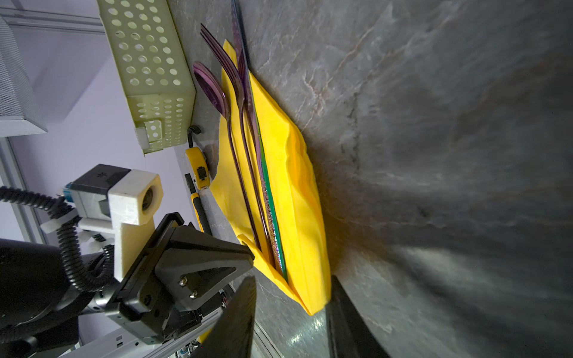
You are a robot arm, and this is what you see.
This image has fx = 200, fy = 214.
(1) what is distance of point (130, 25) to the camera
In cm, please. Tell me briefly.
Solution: From the lens, point (130, 25) is about 25.4 cm away.
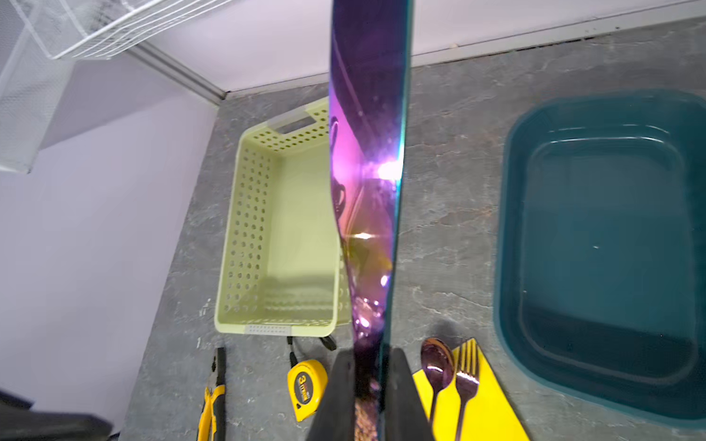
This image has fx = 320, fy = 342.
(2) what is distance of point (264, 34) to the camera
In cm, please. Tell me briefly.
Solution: From the lens, point (264, 34) is about 54.0 cm away.
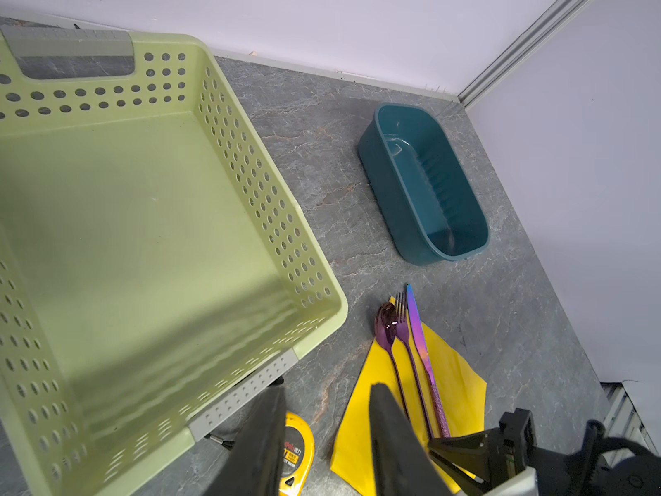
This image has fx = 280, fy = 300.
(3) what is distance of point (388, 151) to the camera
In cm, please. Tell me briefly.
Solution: From the lens, point (388, 151) is about 38.9 cm away.
